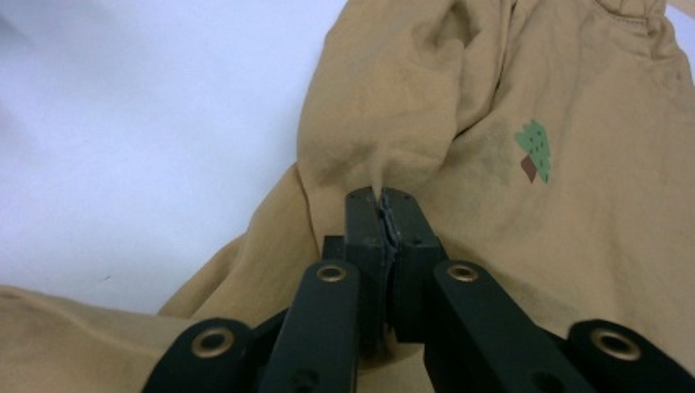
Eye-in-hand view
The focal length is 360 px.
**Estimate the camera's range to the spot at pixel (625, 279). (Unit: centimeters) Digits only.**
15.1

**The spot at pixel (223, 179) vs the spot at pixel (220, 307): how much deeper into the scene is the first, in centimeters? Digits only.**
5.3

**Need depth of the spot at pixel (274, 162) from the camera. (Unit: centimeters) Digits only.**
16.1

